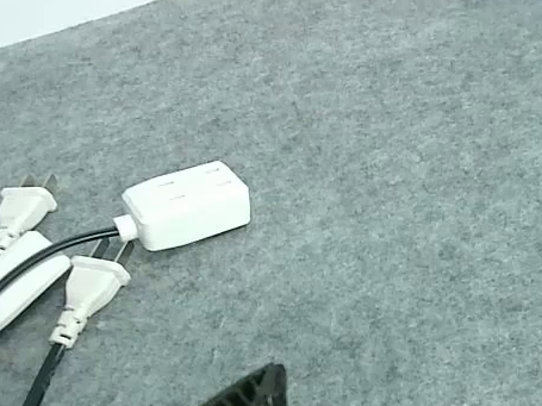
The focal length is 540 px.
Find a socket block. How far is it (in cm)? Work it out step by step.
Location: (187, 204)
Edges: (117, 224), (246, 190)
Apparent size = √((246 - 117)² + (224 - 190)²) = 133 px
Physical size ≈ 5.5 cm
Distance = focal length · physical size / apparent size = 540 · 5.5 / 133 = 22.3 cm
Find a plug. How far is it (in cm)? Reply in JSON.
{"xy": [89, 288], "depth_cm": 22.2}
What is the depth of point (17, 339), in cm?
22.0
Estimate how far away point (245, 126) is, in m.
0.285
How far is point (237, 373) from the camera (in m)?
0.200
